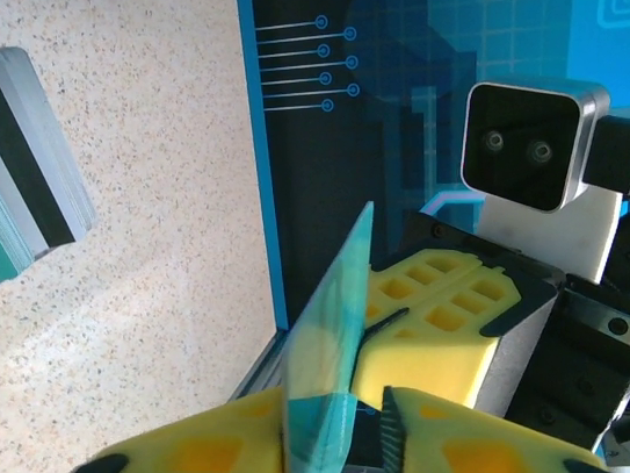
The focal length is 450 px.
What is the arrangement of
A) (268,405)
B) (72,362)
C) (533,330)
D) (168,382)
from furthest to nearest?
1. (168,382)
2. (72,362)
3. (533,330)
4. (268,405)

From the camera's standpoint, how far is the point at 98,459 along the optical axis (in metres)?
0.063

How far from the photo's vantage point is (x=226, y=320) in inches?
21.60

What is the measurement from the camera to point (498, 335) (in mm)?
121

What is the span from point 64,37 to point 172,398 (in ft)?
1.041

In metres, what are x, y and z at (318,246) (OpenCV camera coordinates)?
(0.006, 0.017, 0.725)

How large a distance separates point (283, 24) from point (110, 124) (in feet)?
1.204

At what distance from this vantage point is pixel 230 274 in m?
0.555

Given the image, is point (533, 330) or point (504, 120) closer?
point (533, 330)

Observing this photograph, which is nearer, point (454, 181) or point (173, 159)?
point (173, 159)

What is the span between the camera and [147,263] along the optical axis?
15.92 inches

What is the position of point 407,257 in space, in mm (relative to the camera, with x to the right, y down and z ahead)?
(33, 7, 160)

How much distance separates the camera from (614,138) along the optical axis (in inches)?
5.62

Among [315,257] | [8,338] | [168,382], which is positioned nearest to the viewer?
[8,338]

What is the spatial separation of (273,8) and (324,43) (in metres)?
0.087

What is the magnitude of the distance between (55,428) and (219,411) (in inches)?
11.77

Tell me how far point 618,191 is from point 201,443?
15.0cm

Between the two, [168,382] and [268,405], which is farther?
[168,382]

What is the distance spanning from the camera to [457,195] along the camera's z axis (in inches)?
25.30

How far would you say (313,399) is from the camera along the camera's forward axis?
0.079 metres

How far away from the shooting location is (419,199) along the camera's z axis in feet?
2.165

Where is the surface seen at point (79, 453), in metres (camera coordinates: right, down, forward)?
(-0.170, 0.156, 0.329)

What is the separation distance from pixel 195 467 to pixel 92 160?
12.89 inches
